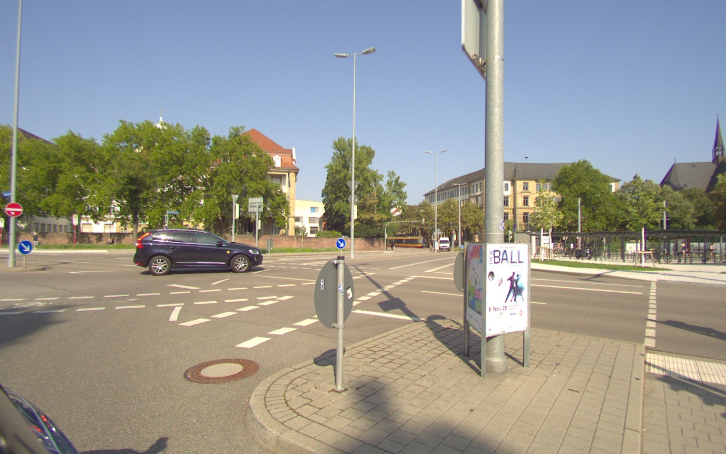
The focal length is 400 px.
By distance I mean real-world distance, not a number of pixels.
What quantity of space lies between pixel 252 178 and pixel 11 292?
5115cm

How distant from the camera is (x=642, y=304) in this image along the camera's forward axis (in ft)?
28.2

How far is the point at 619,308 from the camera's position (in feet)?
26.6

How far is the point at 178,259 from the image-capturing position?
46.4 feet

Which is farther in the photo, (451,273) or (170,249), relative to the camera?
(451,273)

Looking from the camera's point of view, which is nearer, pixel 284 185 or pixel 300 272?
pixel 300 272

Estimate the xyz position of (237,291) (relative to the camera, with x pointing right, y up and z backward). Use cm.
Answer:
(-337, -168, -1058)

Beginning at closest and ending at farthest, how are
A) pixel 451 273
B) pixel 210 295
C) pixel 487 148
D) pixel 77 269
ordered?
pixel 487 148 → pixel 210 295 → pixel 451 273 → pixel 77 269

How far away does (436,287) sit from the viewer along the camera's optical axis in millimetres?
11474

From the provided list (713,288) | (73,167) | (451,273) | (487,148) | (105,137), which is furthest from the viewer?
(73,167)

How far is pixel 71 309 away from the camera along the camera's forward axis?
25.9 ft

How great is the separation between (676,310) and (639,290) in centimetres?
294

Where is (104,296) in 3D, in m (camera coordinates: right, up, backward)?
(-6.33, -1.66, -9.59)

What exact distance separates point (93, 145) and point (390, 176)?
1981 inches

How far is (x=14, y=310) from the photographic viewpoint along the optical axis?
7828mm

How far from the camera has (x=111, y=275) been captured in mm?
14611

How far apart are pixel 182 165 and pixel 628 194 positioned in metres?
59.3

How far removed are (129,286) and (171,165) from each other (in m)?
51.4

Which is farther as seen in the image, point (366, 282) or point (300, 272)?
point (300, 272)

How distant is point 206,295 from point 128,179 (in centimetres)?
3800

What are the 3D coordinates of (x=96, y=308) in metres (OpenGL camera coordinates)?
(-5.44, -1.62, -8.00)

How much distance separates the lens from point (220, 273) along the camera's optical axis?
14615 mm

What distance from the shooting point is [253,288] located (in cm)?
1090
